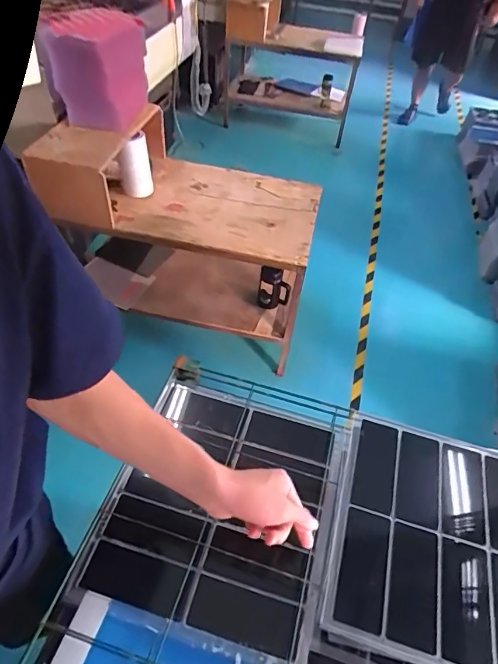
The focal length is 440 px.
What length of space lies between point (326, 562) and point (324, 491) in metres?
0.088

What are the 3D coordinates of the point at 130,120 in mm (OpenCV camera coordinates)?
(-403, -721, 1485)

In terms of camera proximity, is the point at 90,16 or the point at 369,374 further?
the point at 369,374

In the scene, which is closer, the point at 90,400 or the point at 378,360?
the point at 90,400

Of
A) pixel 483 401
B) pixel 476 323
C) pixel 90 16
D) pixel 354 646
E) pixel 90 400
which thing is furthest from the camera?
pixel 476 323

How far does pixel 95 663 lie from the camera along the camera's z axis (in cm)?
48.7

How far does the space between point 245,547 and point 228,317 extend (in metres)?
1.305

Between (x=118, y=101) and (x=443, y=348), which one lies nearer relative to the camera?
(x=118, y=101)

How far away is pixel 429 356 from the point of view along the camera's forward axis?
6.957ft

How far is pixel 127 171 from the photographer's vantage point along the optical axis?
158.1cm

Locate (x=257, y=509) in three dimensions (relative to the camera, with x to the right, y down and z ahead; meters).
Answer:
(0.009, 0.192, 0.471)

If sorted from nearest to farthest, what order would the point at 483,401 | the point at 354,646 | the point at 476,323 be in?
1. the point at 354,646
2. the point at 483,401
3. the point at 476,323

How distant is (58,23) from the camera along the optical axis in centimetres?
137.6

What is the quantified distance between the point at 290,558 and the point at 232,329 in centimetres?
118.9

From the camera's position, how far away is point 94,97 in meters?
1.451

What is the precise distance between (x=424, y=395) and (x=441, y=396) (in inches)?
2.84

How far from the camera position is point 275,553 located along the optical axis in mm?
571

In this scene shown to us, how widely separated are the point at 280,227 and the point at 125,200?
573 millimetres

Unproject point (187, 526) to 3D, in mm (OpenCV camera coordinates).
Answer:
(-82, 263, 588)

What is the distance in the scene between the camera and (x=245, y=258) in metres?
1.413

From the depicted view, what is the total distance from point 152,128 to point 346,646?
70.55 inches

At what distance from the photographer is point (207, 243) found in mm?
1421

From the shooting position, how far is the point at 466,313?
2153mm
